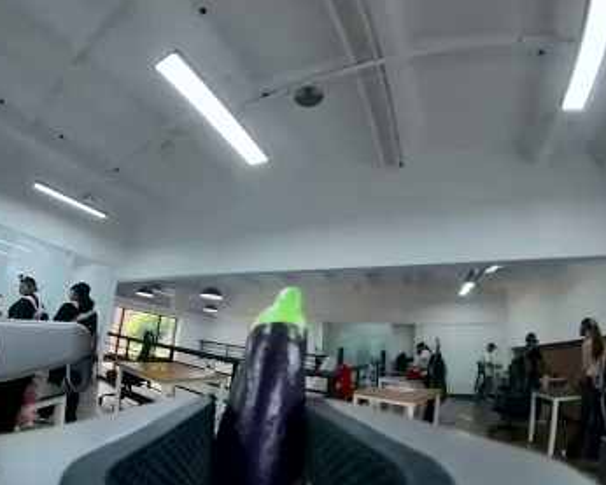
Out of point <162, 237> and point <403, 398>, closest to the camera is point <403, 398>.
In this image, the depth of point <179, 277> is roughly 4.17 m.
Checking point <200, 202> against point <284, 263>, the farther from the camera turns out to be point <200, 202>.
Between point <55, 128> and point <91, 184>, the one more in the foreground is point <55, 128>.
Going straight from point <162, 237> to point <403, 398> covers 4.86 m.
